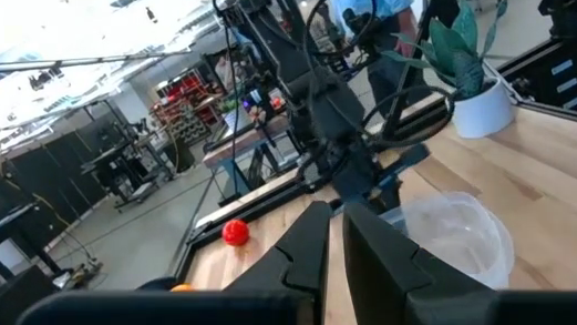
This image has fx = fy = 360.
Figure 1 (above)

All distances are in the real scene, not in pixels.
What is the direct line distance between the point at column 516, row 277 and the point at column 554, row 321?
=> 0.37 metres.
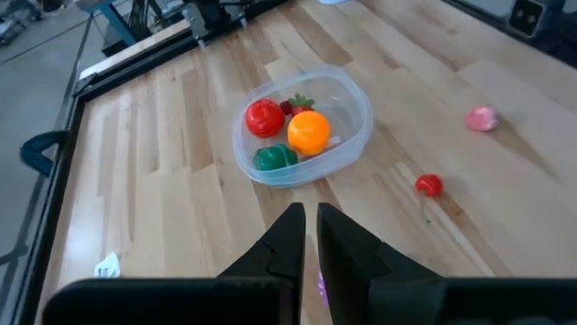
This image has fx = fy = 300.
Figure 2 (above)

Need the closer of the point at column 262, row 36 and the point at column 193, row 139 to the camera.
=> The point at column 193, row 139.
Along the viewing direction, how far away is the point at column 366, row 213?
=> 0.32 metres.
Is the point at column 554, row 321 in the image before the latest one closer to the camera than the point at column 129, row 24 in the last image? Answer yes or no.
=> Yes.
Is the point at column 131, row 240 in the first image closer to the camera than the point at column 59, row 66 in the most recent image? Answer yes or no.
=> No.
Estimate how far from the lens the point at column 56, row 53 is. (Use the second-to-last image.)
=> 4.44 metres.
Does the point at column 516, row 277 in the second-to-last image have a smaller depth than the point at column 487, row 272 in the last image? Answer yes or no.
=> No.
